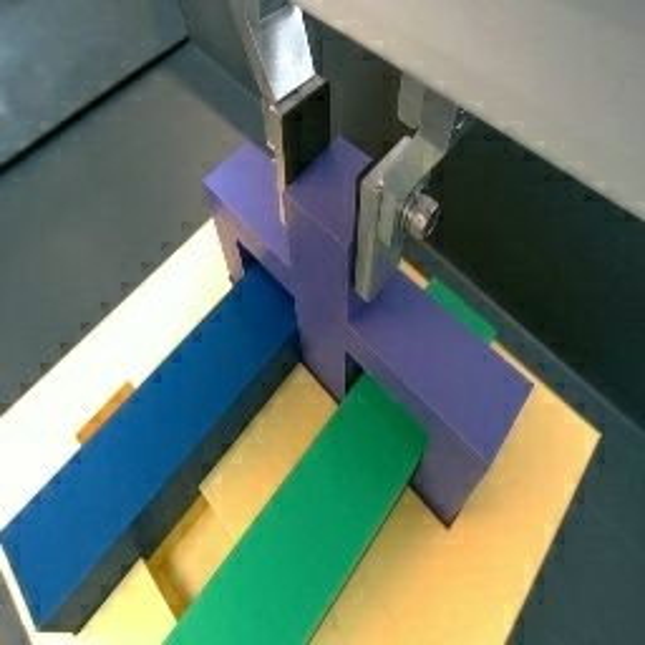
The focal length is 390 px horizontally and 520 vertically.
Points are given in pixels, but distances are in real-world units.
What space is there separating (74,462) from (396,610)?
5.69 inches

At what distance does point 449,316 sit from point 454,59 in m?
0.106

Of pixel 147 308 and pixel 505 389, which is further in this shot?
pixel 147 308

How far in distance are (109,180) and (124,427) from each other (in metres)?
0.240

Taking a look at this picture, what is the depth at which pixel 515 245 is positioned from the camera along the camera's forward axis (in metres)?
0.251

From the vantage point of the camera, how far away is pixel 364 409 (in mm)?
172

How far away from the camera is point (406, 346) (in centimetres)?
15.9

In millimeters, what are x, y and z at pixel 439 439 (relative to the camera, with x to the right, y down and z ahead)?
(49, 35, 154)

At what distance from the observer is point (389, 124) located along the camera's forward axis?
27.8cm

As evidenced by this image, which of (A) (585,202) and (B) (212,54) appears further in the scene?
(B) (212,54)

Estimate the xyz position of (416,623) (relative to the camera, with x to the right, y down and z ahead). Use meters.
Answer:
(0.042, 0.094, 0.162)

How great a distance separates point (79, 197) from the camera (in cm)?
34.1

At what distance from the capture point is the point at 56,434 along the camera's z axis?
199 millimetres

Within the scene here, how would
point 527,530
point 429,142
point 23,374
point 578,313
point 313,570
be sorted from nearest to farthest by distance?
point 429,142 → point 313,570 → point 527,530 → point 578,313 → point 23,374

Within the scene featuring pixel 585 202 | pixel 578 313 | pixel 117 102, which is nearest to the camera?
pixel 585 202

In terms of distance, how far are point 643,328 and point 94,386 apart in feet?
0.993

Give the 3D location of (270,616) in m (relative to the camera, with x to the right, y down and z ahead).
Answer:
(-0.016, 0.080, 0.142)

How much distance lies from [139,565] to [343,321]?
122 millimetres

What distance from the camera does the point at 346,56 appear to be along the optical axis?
0.905 feet

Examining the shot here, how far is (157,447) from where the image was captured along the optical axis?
0.168 m

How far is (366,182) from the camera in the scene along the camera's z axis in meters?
0.119

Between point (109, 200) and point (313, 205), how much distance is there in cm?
26.6

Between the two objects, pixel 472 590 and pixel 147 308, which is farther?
pixel 147 308
